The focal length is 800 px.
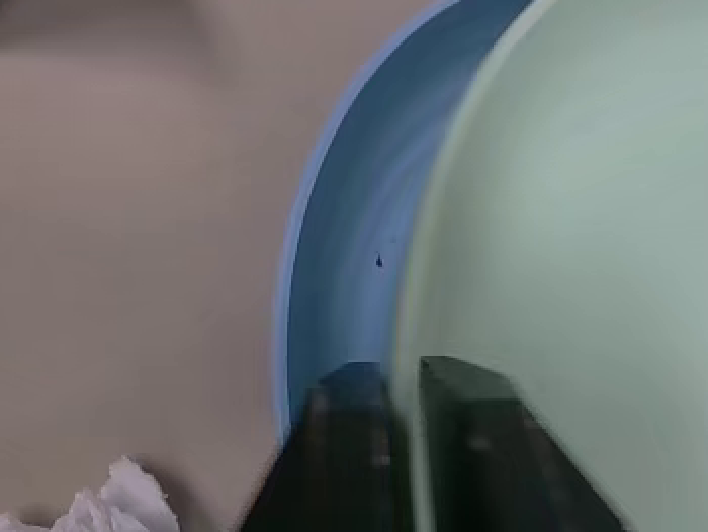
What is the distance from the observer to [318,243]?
0.15 meters

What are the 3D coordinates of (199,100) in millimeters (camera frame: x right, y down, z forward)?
(-31, -33, 159)

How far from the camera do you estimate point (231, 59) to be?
0.17m

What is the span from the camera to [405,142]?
0.16 meters

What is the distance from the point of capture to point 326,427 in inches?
3.06

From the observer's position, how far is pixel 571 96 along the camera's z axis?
0.429 ft

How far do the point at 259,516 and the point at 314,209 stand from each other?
0.09 metres

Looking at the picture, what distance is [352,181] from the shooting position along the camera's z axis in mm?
155

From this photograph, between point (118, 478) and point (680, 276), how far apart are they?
0.10 metres

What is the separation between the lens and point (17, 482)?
12.6 centimetres

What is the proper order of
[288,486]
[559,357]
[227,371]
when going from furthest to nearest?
[227,371] → [559,357] → [288,486]

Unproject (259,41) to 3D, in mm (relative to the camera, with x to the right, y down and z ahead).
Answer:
(-20, -47, 169)

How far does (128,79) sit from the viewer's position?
0.505 ft

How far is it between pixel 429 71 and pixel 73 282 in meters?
0.08

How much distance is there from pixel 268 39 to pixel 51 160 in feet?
0.18

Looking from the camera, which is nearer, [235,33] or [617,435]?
[617,435]

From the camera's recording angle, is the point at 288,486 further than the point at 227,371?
No

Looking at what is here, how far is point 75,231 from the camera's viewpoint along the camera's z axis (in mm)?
142

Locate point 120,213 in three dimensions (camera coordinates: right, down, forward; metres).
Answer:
(-0.043, -0.010, 0.146)

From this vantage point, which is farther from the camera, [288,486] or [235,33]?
[235,33]

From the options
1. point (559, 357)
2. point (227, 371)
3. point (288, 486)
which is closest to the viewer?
point (288, 486)

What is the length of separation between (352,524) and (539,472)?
18 mm

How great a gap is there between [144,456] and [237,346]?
0.03 metres
